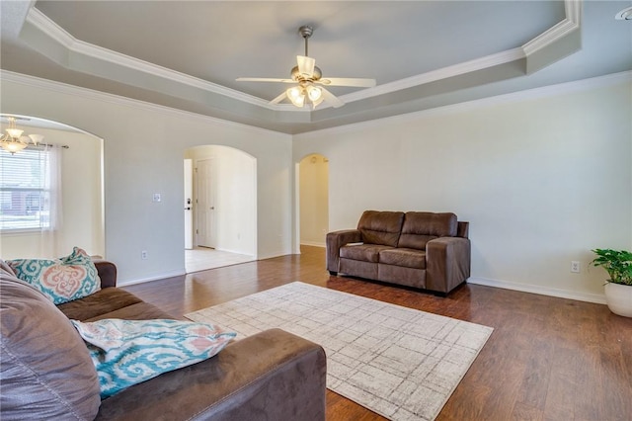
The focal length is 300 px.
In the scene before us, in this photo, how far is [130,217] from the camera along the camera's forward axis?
4.22m

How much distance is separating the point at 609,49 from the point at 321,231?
5.88m

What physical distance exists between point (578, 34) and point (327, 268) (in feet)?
12.7

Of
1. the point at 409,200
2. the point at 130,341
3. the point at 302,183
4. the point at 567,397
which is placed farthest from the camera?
the point at 302,183

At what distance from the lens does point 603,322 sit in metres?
2.87

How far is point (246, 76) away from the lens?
405 centimetres

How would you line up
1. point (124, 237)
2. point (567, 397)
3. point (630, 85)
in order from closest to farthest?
point (567, 397) < point (630, 85) < point (124, 237)

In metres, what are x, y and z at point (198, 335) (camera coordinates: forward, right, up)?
(1.05, -0.40, -0.43)

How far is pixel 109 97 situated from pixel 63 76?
610 millimetres

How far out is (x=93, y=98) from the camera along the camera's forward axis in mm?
3840

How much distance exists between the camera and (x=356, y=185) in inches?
220

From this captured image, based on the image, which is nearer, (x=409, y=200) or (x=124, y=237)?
(x=124, y=237)

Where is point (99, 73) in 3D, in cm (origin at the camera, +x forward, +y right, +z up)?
(336, -239, 151)

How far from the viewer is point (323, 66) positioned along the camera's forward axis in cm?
374

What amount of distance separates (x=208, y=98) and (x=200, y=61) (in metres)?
0.81

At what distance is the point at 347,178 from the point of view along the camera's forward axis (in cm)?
574

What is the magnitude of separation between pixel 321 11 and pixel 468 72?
214cm

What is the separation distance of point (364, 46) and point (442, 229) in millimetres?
2532

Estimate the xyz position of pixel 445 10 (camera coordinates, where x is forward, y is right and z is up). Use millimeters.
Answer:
(2639, 1124, 1731)

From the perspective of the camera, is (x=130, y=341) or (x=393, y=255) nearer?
(x=130, y=341)

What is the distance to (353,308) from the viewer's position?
10.7 ft

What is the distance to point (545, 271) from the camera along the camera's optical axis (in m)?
3.78

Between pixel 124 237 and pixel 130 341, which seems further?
pixel 124 237
